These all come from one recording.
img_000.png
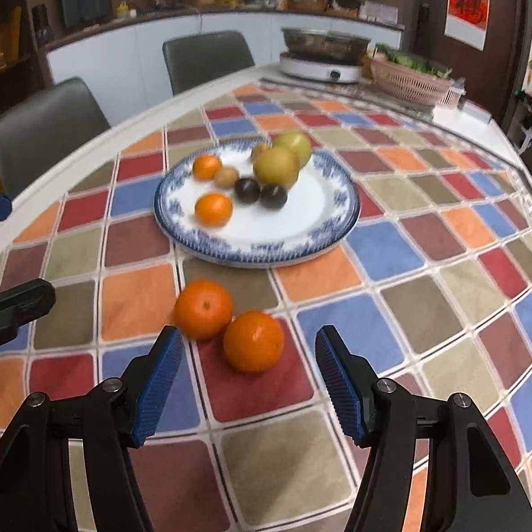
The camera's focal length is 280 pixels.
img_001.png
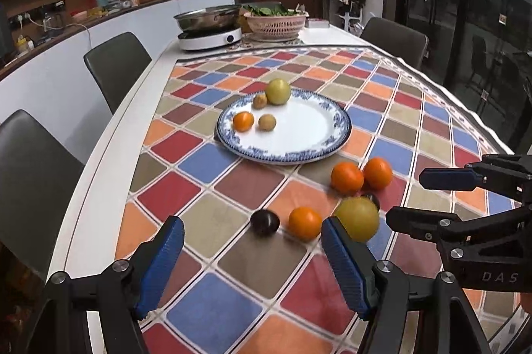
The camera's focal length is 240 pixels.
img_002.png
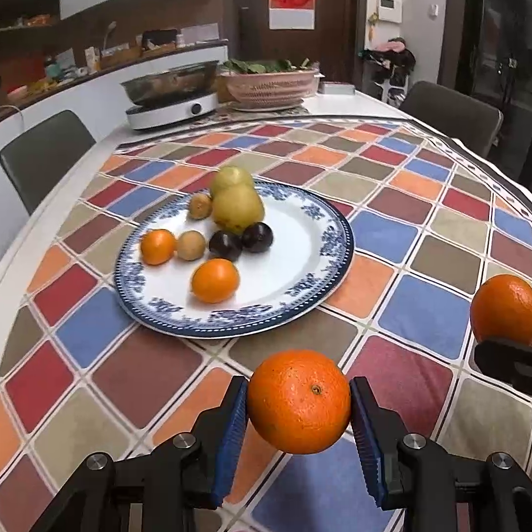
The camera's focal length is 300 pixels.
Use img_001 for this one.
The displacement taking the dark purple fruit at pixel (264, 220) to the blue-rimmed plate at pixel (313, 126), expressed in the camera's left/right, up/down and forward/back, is 3.4 inches to the right, 4.5 inches up and 5.6 inches forward.
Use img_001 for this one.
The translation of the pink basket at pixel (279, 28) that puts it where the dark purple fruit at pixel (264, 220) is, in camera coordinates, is 3.2 inches to the left, 20.5 inches down and 19.7 inches back.
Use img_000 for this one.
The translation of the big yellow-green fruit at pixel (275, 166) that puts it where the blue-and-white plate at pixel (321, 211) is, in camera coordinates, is 1.8 inches to the right, 1.8 inches down and 0.1 inches forward.
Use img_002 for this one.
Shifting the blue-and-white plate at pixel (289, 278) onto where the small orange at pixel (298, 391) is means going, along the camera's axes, 0.3 inches to the right, 2.1 inches down and 5.4 inches back.
